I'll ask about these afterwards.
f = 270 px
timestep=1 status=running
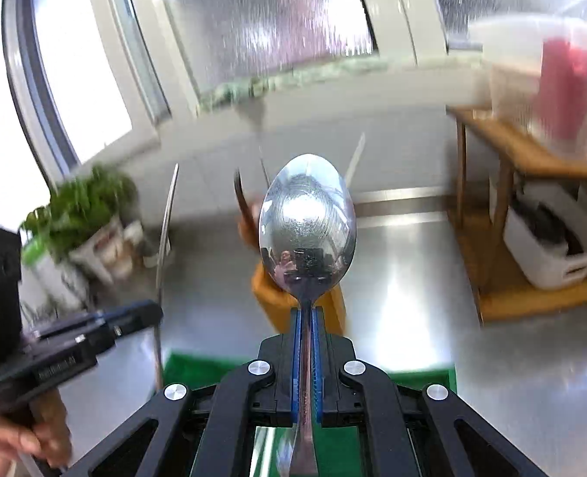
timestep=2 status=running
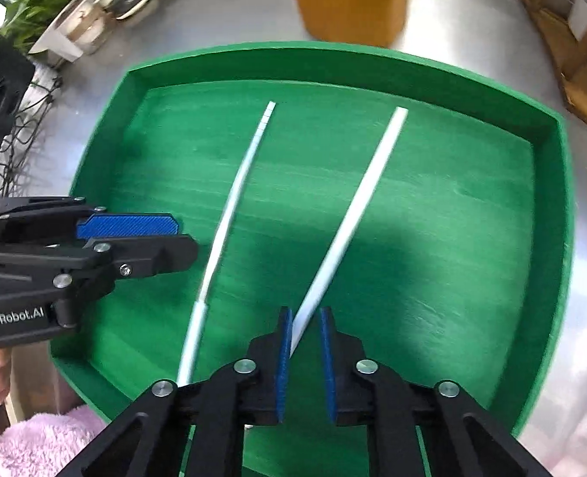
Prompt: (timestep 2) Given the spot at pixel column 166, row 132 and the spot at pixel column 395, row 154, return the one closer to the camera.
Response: The spot at pixel column 395, row 154.

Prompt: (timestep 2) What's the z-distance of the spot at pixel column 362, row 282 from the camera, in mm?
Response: 129 mm.

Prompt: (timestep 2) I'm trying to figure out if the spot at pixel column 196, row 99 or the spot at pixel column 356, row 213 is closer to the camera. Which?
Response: The spot at pixel column 356, row 213.

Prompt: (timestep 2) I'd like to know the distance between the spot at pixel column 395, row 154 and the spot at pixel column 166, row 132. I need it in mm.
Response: 162 mm.

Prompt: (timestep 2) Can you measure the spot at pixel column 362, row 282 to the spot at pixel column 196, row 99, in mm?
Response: 174 mm.

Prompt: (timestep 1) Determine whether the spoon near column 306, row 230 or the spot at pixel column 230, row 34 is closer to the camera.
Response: The spoon near column 306, row 230.

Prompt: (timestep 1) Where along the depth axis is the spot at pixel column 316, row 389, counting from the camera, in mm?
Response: 69 mm.

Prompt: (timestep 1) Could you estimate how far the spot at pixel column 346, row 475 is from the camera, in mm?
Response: 160 mm.

